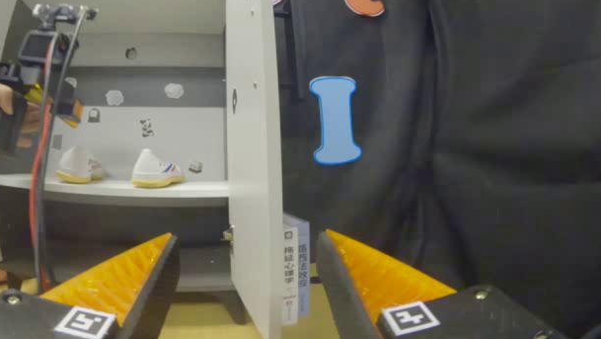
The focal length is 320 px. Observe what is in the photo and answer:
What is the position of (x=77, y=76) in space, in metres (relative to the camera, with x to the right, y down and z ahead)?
(-0.585, -0.254, 0.647)

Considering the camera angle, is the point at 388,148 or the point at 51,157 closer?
the point at 51,157

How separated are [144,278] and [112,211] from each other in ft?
2.336

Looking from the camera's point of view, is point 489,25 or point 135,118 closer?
point 135,118

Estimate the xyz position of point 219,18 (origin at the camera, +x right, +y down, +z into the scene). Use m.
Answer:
(-0.191, -0.414, 0.668)

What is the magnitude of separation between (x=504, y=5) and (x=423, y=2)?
376mm

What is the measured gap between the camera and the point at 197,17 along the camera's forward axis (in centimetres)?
65.1

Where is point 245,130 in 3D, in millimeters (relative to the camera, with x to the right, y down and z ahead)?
(-67, -53, 380)

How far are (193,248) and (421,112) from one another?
2.931ft

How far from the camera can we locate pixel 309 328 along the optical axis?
58.6cm

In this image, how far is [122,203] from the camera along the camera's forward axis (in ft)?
2.287

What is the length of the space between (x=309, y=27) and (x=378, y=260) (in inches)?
39.30

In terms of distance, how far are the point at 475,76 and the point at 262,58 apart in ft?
3.052

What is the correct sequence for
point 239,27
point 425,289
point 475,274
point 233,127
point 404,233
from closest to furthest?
point 425,289 → point 239,27 → point 233,127 → point 475,274 → point 404,233

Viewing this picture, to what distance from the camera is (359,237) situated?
3.443ft

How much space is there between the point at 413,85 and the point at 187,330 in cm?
103.8

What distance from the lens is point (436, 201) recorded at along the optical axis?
109.7 centimetres

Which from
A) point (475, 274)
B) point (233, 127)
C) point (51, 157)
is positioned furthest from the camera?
point (475, 274)

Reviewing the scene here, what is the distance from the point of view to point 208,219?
774 millimetres

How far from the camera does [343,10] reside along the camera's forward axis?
97.4 cm

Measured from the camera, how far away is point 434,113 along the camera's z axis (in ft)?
3.564

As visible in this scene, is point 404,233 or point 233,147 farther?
point 404,233

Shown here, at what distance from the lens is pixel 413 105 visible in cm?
103.6
